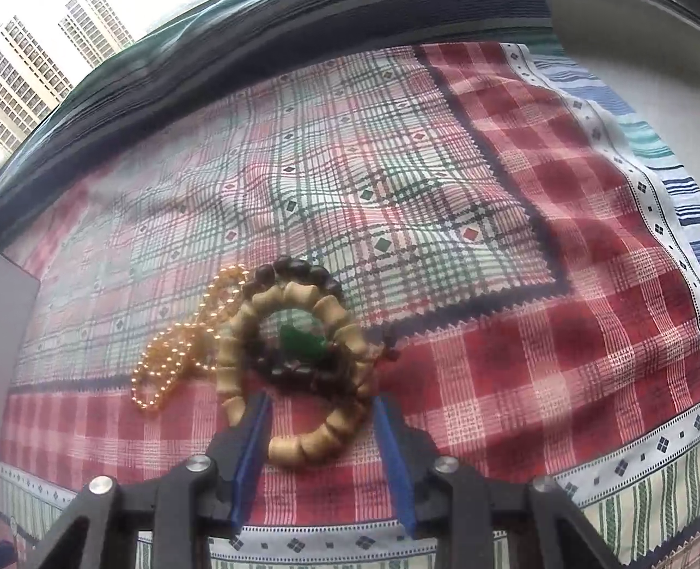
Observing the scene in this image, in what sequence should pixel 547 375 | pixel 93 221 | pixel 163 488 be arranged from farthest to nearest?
pixel 93 221, pixel 547 375, pixel 163 488

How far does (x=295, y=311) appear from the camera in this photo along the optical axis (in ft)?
0.608

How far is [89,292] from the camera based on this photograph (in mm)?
253

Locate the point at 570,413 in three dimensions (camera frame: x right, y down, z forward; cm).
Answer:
(10.5, 5.7, 12.4)

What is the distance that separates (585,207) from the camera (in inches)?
6.81

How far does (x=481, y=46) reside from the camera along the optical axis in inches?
10.95

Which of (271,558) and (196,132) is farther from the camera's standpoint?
(196,132)

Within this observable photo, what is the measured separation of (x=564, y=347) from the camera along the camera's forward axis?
13.9 centimetres

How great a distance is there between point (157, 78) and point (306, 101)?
8.15 inches

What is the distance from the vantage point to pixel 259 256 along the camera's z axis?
0.699 ft

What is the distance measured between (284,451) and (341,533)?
0.158 feet

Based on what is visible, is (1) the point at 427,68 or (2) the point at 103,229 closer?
(1) the point at 427,68

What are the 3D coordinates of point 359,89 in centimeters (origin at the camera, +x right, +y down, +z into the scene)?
(1.3, -19.2, 29.1)

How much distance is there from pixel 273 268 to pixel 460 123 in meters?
0.184

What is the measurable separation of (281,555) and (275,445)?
58 mm

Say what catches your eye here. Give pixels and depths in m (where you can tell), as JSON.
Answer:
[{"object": "gold bead chain", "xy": [175, 359]}, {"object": "tan wooden bead bracelet", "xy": [327, 425]}, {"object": "green stone", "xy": [303, 340], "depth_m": 0.167}, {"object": "dark bead bracelet", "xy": [294, 278]}]

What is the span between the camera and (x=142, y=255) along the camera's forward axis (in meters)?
0.253

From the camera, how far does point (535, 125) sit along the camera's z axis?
21.7 centimetres
